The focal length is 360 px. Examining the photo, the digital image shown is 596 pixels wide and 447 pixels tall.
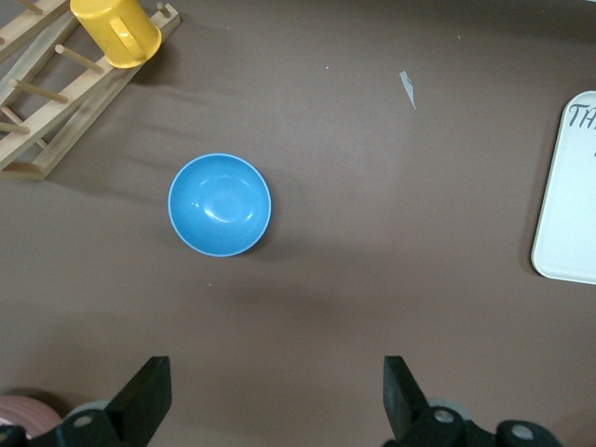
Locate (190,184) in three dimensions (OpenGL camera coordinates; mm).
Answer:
(-149, 57, -484)

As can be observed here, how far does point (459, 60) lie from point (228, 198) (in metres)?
0.374

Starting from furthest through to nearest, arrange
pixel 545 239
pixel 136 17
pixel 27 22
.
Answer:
pixel 545 239, pixel 27 22, pixel 136 17

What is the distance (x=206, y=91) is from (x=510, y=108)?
0.428 meters

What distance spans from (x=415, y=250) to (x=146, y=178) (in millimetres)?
405

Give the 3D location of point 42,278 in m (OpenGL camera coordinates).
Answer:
(-0.390, -0.077, -0.539)

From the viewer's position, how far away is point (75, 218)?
528 millimetres

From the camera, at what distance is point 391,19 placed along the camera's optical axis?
19.31 inches

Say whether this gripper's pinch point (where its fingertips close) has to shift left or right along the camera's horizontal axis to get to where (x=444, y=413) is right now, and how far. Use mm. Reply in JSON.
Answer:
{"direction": "right", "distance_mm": 52}

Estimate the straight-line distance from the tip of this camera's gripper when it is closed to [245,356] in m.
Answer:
0.416

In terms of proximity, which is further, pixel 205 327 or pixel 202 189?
pixel 205 327

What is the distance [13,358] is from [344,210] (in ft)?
1.829

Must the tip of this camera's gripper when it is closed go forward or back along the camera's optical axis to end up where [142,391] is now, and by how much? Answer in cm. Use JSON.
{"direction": "back", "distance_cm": 4.1}

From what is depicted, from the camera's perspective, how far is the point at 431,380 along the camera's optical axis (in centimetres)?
55.2

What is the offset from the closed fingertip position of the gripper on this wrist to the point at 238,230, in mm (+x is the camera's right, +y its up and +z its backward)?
(-77, 58, -345)

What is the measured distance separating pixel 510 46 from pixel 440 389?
510 mm

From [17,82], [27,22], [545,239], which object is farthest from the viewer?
[545,239]

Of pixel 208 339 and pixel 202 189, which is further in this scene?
pixel 208 339

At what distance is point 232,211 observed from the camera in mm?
511

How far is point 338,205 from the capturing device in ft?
1.711

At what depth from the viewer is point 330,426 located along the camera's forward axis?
563mm

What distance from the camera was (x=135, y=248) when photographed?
0.532m

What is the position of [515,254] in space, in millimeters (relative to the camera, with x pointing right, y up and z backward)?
(316, -40, -527)

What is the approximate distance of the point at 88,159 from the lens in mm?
517

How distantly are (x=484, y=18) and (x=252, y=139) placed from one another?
1.177 feet

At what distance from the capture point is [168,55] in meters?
0.499

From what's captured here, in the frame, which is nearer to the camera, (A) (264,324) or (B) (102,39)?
(B) (102,39)
